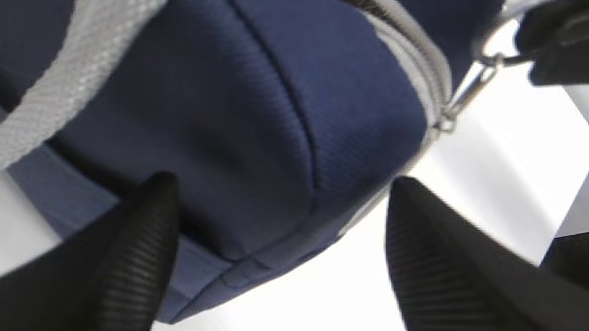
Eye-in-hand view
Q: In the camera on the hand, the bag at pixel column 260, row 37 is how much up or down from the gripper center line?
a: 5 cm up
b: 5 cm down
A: a: 5 cm up
